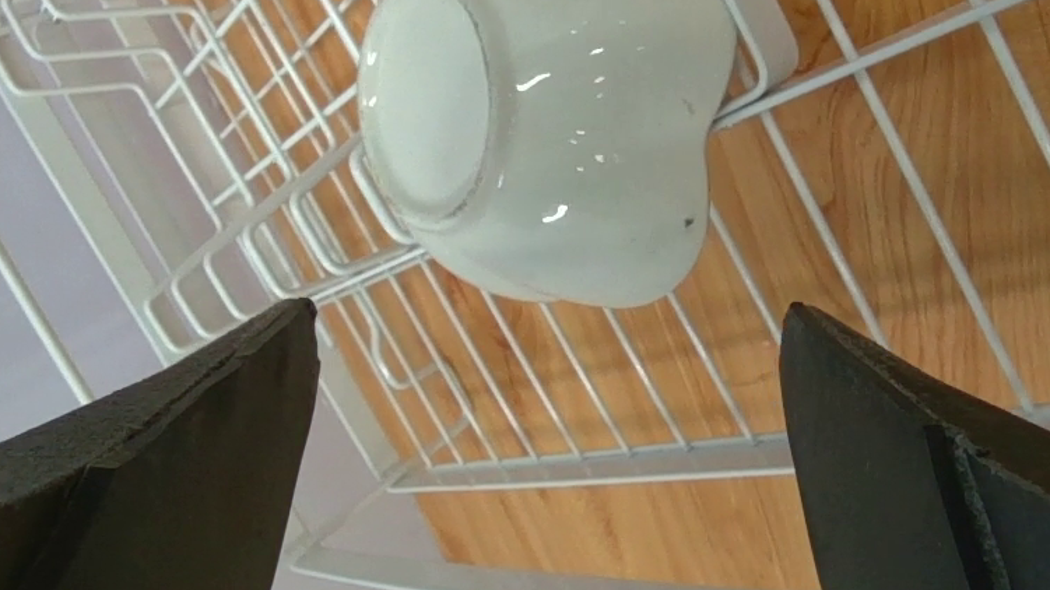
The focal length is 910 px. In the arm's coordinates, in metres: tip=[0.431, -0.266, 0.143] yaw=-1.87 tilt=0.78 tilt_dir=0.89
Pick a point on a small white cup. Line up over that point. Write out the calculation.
Small white cup: at (550, 31)
Where the gripper would land: (899, 82)
Offset right in the picture ≈ -0.028 m
Offset up in the picture ≈ 0.036 m
Picture right, in the arm's axes = (cos(yaw), sin(yaw)) = (cos(-1.87), sin(-1.87)) = (-0.295, -0.956)
Picture up, in the arm's axes = (-sin(yaw), cos(yaw)) = (0.956, -0.295)
Move = offset right · picture right + offset up · picture up = -0.028 · (-0.295, -0.956) + 0.036 · (0.956, -0.295) = (0.043, 0.016) m
New position = tip + move = (0.431, -0.266) + (0.043, 0.016) = (0.474, -0.250) m
Distance to move = √(0.043² + 0.016²) = 0.046 m
Lined up before moving (within 0.02 m)? 0.046 ≥ 0.02, so no
